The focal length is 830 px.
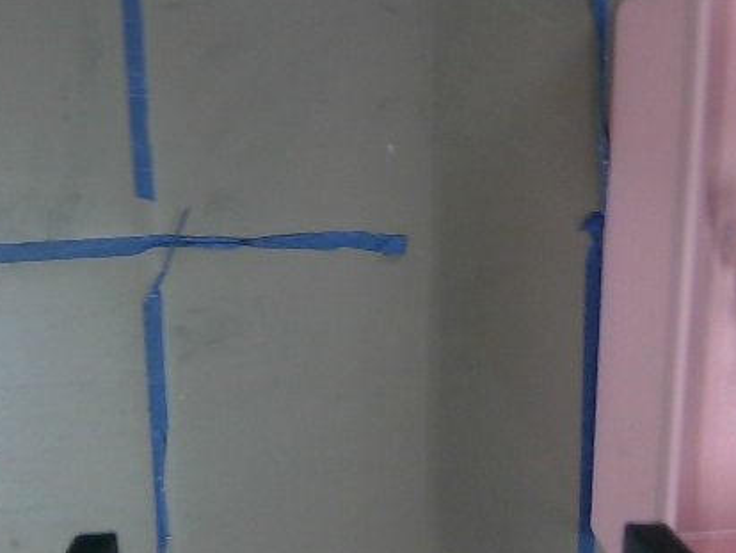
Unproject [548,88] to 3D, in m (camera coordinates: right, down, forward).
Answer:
(0.093, -0.097, 0.432)

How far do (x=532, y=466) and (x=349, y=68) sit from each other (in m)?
0.239

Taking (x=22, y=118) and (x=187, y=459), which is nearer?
(x=22, y=118)

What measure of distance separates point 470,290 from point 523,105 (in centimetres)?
10.0

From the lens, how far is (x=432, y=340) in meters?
0.449

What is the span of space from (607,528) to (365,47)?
284 mm

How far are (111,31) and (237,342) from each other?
17.1 cm

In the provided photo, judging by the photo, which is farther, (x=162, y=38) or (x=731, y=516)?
(x=731, y=516)

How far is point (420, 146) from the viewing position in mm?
429

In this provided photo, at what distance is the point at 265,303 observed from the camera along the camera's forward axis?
1.419ft

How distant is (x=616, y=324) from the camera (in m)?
0.438

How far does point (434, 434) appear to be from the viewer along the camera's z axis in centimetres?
45.9

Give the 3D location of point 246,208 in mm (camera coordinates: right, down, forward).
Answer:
(-63, -35, 422)

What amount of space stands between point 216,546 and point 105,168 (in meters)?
0.214

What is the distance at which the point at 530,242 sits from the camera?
1.464 feet

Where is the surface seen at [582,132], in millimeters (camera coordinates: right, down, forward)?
(111, -75, 439)

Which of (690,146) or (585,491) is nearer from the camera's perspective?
(690,146)

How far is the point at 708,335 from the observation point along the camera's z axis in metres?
0.468

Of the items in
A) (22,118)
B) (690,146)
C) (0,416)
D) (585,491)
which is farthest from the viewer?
(585,491)

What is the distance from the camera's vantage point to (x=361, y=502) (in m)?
0.460

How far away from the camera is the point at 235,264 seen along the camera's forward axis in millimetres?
427

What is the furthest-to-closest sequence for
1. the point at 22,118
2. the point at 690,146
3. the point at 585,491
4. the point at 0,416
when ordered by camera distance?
the point at 585,491 > the point at 0,416 > the point at 22,118 > the point at 690,146

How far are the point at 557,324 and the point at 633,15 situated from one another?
16.3 centimetres
